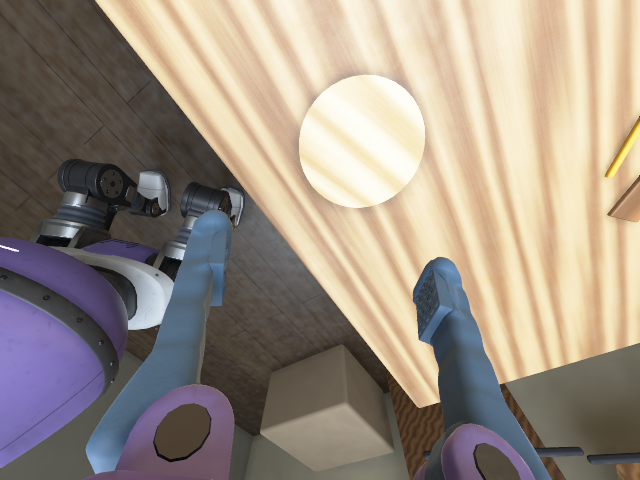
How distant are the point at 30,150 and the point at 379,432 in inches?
86.01

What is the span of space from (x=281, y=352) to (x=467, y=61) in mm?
1716

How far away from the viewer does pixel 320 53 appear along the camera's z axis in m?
0.304

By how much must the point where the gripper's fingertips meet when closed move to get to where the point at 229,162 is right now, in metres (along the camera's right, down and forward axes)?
(-0.137, -0.122, 0.232)

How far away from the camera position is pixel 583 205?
1.281 ft

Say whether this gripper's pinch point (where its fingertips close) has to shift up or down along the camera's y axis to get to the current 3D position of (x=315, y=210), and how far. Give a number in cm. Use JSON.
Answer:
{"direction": "up", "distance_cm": 5.6}

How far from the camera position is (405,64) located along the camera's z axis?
30.8 cm

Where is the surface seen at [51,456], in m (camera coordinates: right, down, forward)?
(-1.278, 1.031, 1.197)

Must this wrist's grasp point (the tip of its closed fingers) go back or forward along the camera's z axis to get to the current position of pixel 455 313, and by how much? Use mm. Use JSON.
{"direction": "back", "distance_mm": 36}

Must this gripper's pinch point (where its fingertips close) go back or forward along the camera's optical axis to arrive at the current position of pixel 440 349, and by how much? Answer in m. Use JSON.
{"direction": "back", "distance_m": 0.038}

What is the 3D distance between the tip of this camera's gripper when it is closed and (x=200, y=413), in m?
0.094

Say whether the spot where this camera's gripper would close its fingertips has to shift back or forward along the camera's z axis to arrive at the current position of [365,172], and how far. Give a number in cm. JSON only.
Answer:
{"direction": "forward", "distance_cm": 22.2}

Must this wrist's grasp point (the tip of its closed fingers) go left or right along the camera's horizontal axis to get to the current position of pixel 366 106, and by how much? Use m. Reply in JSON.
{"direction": "right", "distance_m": 0.054}

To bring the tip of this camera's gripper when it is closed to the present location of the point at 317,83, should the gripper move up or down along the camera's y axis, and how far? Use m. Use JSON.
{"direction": "up", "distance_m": 0.207}

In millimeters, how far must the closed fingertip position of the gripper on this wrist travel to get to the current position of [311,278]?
1246

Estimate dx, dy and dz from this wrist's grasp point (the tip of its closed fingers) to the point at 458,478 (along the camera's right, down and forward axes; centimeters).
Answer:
(2.3, 3.9, -8.5)

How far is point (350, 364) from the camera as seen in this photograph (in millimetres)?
1538

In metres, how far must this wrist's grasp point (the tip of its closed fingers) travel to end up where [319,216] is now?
0.275

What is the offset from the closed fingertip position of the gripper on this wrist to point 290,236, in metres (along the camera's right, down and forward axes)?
(-0.054, -0.015, 0.290)

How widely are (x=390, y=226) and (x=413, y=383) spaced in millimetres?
440
